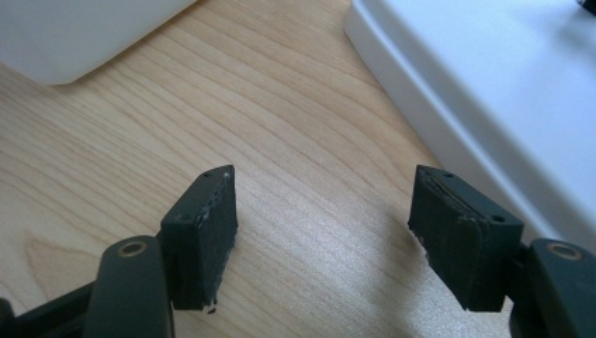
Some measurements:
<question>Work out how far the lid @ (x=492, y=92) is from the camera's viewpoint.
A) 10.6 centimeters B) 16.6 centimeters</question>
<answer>A</answer>
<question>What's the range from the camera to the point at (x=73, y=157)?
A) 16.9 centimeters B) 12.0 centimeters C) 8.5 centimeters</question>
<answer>B</answer>
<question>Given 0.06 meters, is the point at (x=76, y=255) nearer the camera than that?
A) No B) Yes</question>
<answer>A</answer>
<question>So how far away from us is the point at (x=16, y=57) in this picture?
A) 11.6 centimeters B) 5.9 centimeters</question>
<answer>A</answer>
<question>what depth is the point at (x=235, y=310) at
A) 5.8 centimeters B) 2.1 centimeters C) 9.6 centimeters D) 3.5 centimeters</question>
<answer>C</answer>
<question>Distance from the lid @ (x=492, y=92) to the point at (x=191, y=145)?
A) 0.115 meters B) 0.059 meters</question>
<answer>A</answer>
